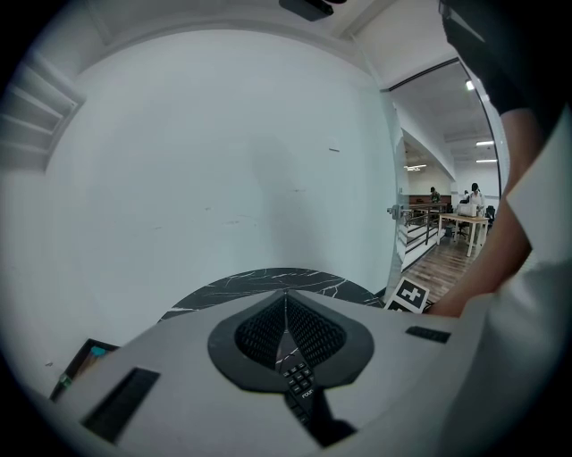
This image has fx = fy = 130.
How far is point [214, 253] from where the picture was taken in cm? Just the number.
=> 64.6
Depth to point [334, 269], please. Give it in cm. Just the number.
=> 92.9
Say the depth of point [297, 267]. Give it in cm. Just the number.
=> 81.3
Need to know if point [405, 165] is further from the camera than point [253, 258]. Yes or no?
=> Yes.
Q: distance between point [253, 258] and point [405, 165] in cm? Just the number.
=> 161.3
